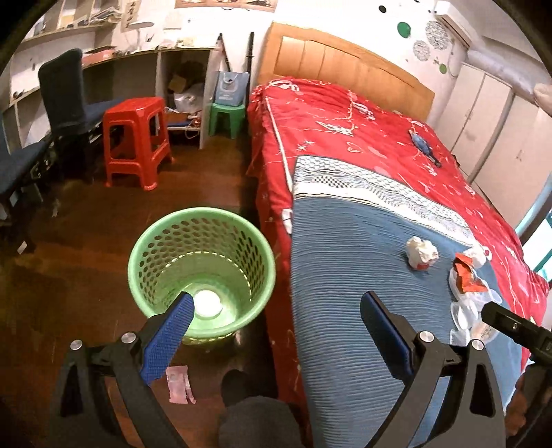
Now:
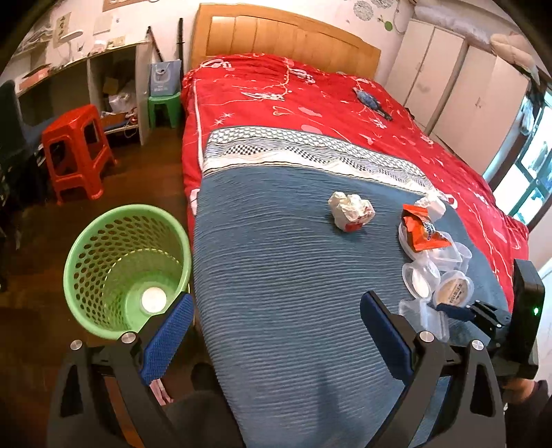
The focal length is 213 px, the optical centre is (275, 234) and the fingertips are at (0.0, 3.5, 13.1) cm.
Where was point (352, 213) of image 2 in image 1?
[425, 256]
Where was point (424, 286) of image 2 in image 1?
[464, 321]
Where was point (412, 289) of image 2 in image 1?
[457, 322]
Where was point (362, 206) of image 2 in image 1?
[432, 251]
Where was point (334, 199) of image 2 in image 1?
[412, 242]
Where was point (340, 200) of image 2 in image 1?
[418, 243]
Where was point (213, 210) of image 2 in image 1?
[311, 233]
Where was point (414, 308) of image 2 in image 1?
[460, 337]
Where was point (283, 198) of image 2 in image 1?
[372, 234]
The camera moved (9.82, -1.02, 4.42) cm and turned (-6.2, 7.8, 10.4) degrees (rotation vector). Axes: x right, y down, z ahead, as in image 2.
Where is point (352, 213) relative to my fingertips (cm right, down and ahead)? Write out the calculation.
Match in image 1: (425, 256)
Lens distortion: too large to triangulate
Depth ≈ 25.8 cm
Right of the camera ≈ 9.8 cm
Down from the camera ≈ -2.7 cm
Offset = (right, down, depth) − fingertips = (9.8, -2.7, 25.8) − (0.0, 3.5, 13.1) = (9.8, -6.2, 12.7) cm
If I closed now, would that point be between the fingertips? no
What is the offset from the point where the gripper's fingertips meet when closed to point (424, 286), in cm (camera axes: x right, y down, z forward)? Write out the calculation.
Match in image 1: (464, 321)
Lens distortion: too large to triangulate
Depth ≈ 23.9 cm
Right of the camera ≈ 20.9 cm
Down from the camera ≈ 7.3 cm
Offset = (right, down, depth) − fingertips = (20.9, 7.3, 23.9) − (0.0, 3.5, 13.1) = (20.9, 3.8, 10.8) cm
If I closed now, would that point be between the fingertips? no
